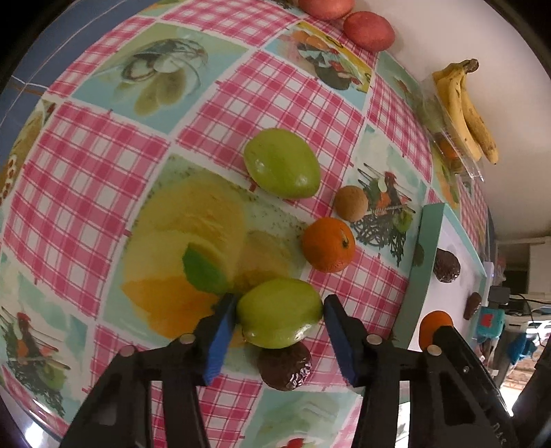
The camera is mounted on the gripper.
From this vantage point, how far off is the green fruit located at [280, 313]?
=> 10.4 cm
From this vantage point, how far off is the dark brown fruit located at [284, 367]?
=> 11.4 cm
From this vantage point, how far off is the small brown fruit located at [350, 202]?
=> 14.2 cm
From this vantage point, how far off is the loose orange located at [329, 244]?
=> 12.4 cm
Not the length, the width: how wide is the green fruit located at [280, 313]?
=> 4.7 cm
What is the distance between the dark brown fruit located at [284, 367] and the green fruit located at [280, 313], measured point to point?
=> 4.2 cm
